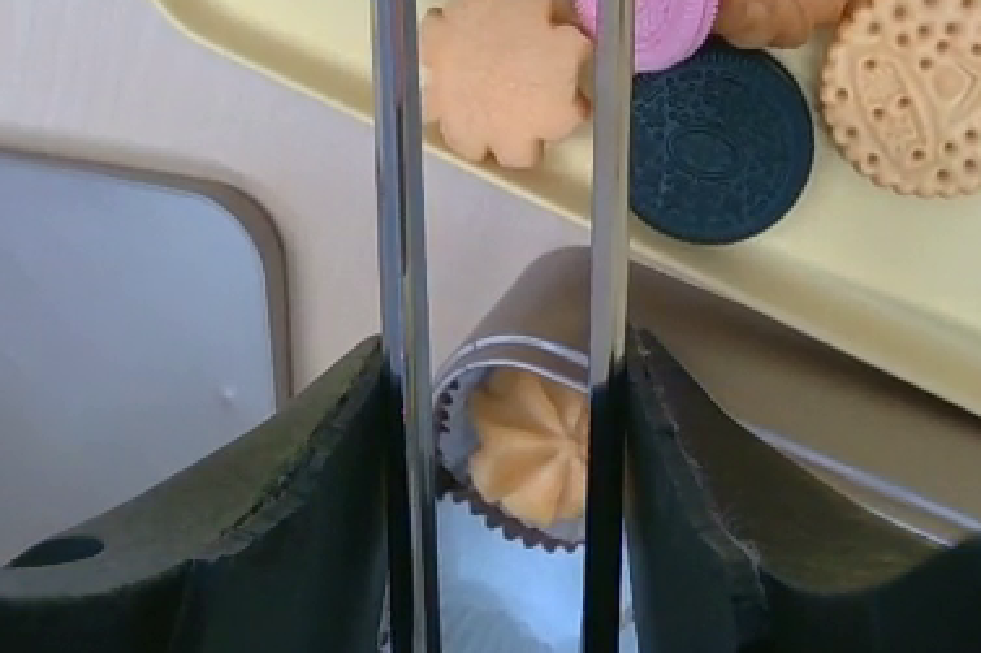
- Suppose the tan cookie at (x=943, y=61) and the black cookie at (x=724, y=123) swapped spots. In the image, which side of the black cookie at (x=724, y=123) would the tan cookie at (x=943, y=61) then be on: right or left?
= left
- Suppose someone nudged the tan cookie at (x=943, y=61) farther from the gripper. In the camera's view, would it shift left or right?
= right
